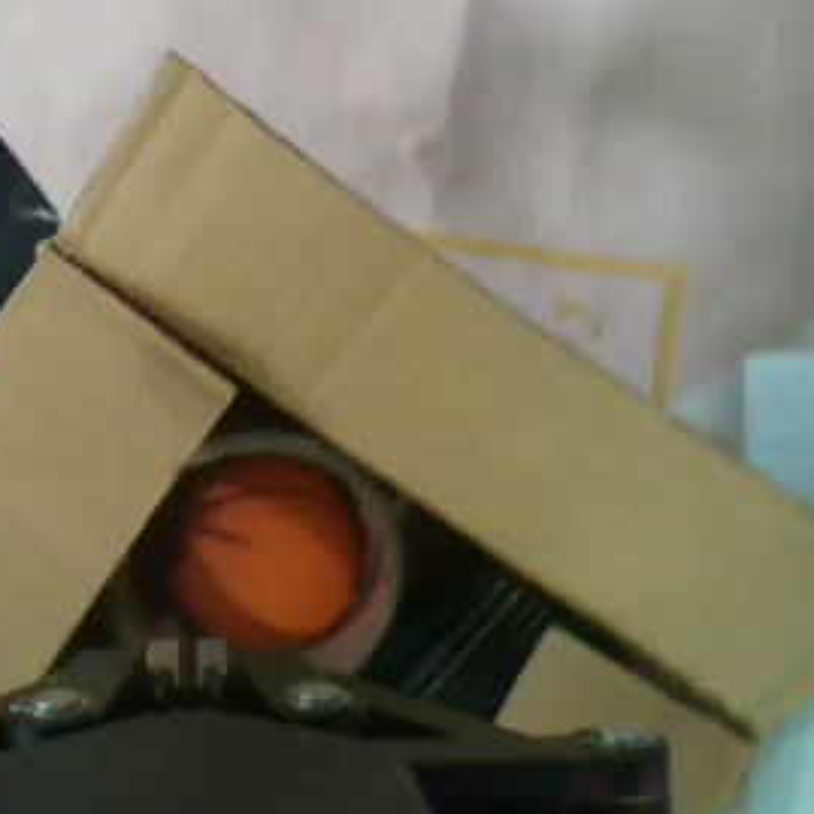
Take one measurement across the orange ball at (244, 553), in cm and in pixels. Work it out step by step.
Physical size ≈ 5.5 cm
Edge pixels: (177, 553), (361, 553)
Size in pixels = 361 - 177 = 184 px
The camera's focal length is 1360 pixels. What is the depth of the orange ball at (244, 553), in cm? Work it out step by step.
Depth = focal length × physical size / size in pixels = 1360 × 5.5 / 184 = 40.7 cm
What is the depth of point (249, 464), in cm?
40.9
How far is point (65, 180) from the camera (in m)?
0.459
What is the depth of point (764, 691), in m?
0.310
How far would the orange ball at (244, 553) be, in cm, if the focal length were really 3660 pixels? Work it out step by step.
Depth = focal length × physical size / size in pixels = 3660 × 5.5 / 184 = 109.4 cm
